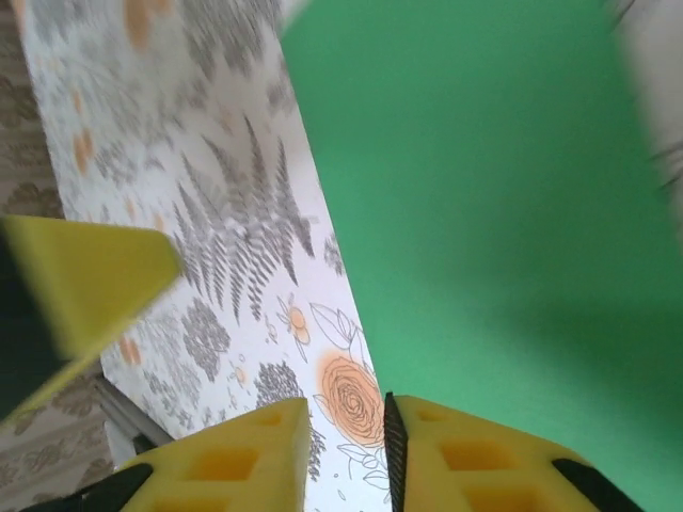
What's the distance from my viewpoint to the spot at pixel [14, 367] (cm)? Just the number.

8.8

The spot at pixel [661, 298] to the spot at pixel [34, 286], how far (cm)? Just the number.

13.5

distance from the spot at pixel [460, 139] to the spot at pixel [275, 111] (cm)? Just the number.

8.6

Between the spot at pixel [14, 367] and the spot at pixel [75, 404], what's the distance (cm)? Just the number.

65.6

